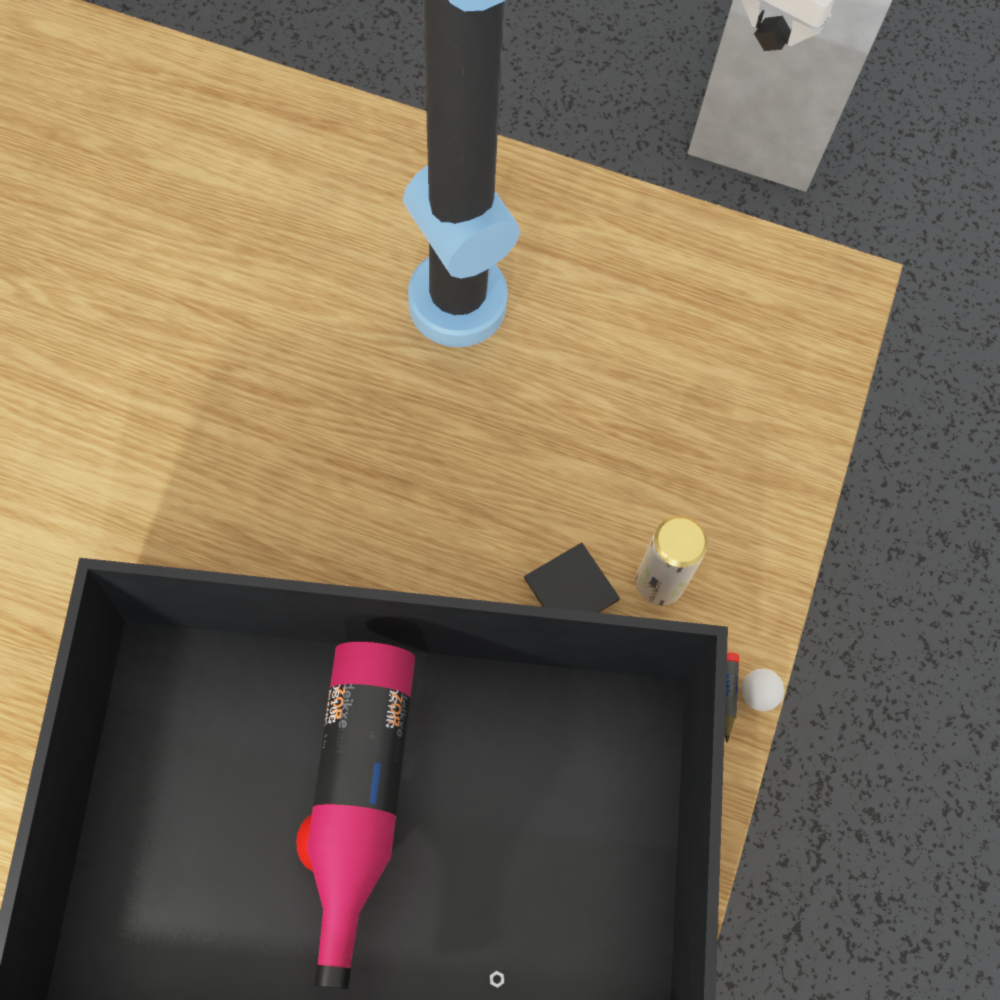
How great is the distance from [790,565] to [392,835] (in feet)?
1.725

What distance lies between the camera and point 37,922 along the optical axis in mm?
1206

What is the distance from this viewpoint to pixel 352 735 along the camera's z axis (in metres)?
1.228

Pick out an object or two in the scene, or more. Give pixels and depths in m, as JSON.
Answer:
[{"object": "ball", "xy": [762, 689], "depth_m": 1.366}, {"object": "bottle", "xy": [357, 791], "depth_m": 1.209}]

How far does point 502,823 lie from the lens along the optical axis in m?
1.342

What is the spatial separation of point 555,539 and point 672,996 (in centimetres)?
47.3

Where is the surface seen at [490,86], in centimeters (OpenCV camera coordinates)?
(-0.8, -35.4, 116.3)

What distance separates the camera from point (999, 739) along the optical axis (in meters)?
2.081

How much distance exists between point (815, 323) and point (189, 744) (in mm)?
839

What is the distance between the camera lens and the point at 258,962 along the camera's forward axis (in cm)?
128.3

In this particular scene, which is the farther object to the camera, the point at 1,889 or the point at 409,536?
the point at 409,536

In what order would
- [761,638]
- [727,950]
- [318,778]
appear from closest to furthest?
[318,778]
[761,638]
[727,950]

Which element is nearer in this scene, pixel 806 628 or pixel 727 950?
pixel 727 950

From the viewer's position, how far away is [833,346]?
61.57 inches

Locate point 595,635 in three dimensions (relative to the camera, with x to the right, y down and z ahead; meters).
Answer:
(0.090, 0.128, 1.287)

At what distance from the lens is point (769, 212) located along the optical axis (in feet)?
7.921

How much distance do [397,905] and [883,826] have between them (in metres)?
0.983

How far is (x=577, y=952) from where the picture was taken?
1.301 metres
